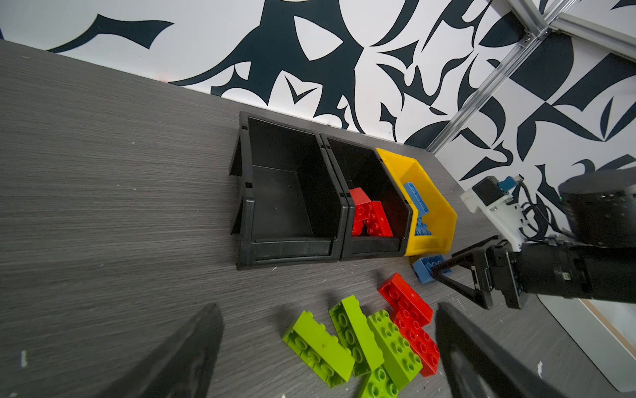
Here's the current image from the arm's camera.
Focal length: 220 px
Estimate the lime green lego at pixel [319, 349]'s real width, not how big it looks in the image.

Best guess: 0.04 m.

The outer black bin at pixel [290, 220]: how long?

Estimated 0.18 m.

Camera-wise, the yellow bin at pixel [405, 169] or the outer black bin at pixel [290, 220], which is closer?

The outer black bin is closest.

